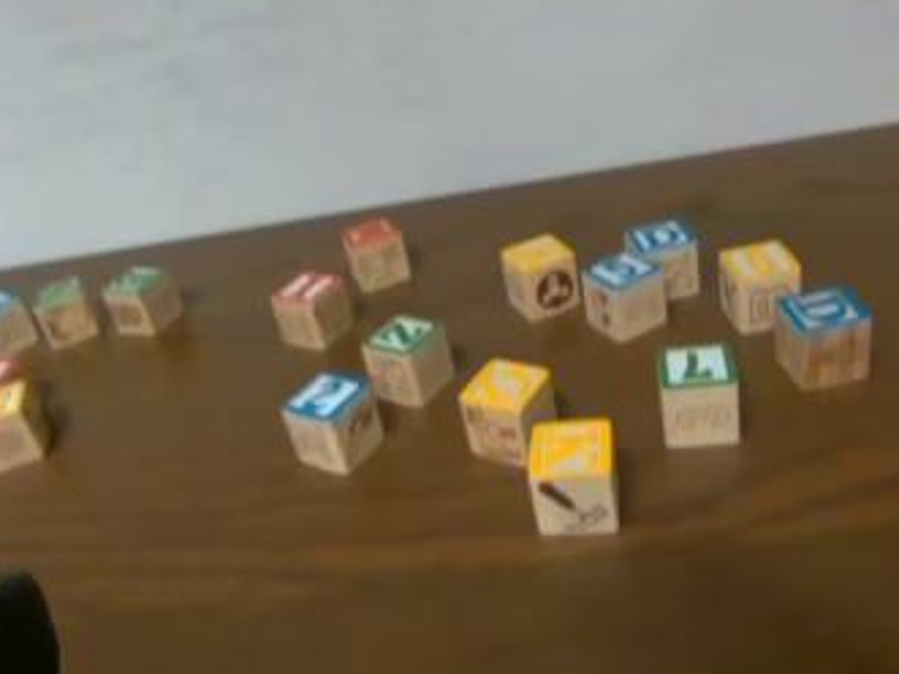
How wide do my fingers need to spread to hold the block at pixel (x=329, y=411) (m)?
0.039

